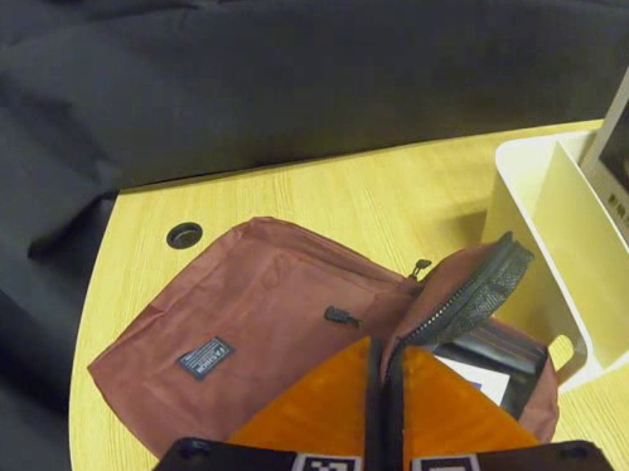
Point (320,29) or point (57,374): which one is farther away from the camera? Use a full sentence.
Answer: Looking at point (320,29) and point (57,374), the one further back is point (57,374).
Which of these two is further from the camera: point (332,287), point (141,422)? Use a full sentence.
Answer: Comparing point (141,422) and point (332,287), the more distant object is point (332,287).
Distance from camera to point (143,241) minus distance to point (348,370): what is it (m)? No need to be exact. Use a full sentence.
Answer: The range offset of point (143,241) beyond point (348,370) is 0.43m.
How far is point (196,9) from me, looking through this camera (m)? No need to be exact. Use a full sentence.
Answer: The estimated depth of point (196,9) from the camera is 0.36m.
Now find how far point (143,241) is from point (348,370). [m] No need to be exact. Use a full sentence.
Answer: The vector from point (348,370) to point (143,241) has a length of 0.50m.
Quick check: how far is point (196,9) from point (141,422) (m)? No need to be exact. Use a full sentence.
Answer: The distance separating point (196,9) and point (141,422) is roughly 0.46m.
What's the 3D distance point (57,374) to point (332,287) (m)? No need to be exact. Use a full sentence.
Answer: Going straight from point (57,374) to point (332,287) covers 0.45m.
